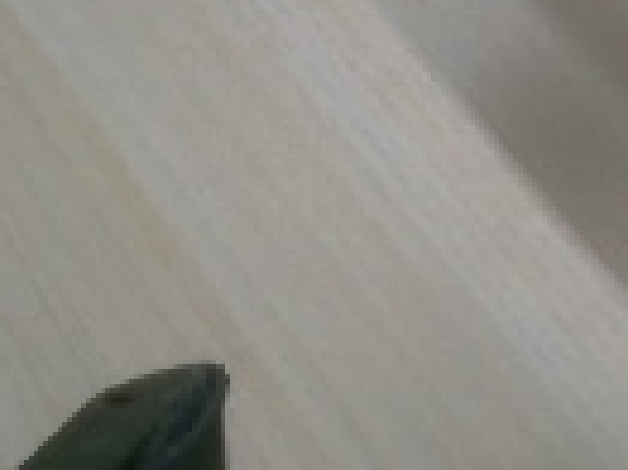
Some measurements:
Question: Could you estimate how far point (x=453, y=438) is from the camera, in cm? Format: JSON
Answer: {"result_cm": 14.7}

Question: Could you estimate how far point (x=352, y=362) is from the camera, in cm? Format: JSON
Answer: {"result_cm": 15.4}

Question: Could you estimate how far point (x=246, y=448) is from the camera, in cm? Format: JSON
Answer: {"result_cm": 15.2}

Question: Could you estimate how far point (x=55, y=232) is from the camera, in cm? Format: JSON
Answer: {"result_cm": 17.0}

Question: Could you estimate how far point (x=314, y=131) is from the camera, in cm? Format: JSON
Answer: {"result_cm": 16.9}

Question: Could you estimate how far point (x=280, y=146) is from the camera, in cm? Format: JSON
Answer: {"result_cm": 16.9}

